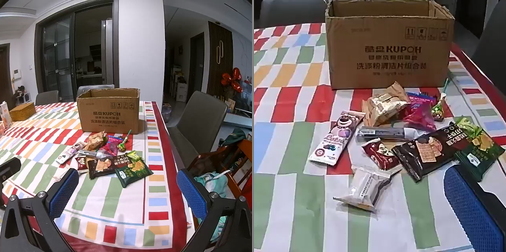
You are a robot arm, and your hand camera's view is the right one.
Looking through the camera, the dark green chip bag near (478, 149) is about 13.3 inches away.
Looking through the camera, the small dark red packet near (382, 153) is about 12.9 inches away.
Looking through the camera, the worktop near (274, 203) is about 10.8 inches away.
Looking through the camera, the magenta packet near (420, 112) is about 15.4 inches away.
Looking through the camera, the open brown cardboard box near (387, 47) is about 16.6 inches away.
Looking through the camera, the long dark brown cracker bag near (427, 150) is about 13.4 inches away.
